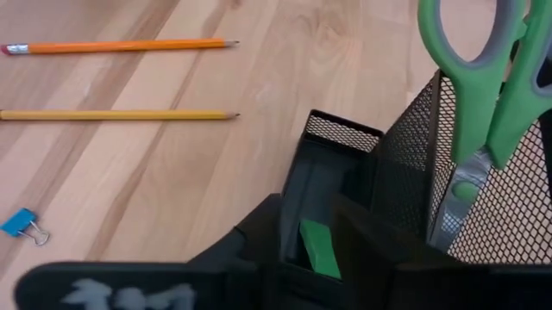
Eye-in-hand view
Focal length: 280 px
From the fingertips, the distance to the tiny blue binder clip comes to 179 millimeters.
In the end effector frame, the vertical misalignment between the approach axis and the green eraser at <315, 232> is 54 millimeters down.
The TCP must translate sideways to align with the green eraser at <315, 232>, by 14 millimeters to the right.
